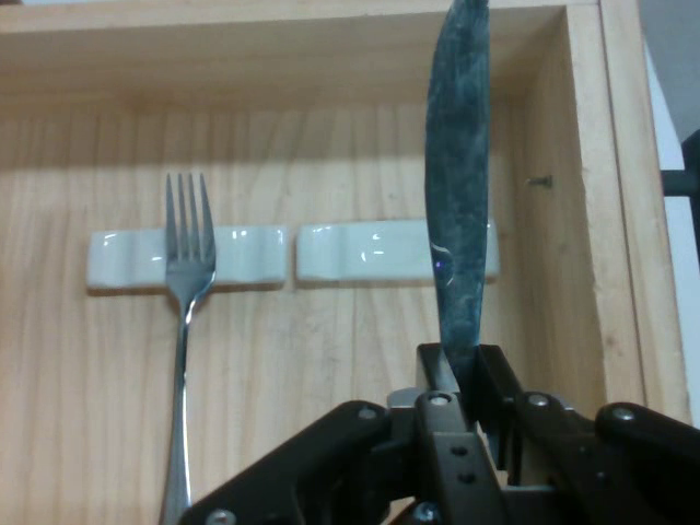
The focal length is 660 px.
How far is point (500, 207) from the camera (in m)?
0.382
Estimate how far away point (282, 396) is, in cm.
36.3
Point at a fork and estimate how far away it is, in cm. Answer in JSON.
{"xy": [188, 286], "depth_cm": 36.8}
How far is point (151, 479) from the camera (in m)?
0.355
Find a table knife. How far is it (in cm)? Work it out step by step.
Position in the image: (458, 197)
Edges: (425, 196), (486, 197)
Size in pixels = √((486 - 425)² + (197 - 196)²) = 61 px
Actual size ≈ 1.6 cm
Distance from the camera = focal length × actual size / size in pixels = 660 × 1.6 / 61 = 17.3 cm
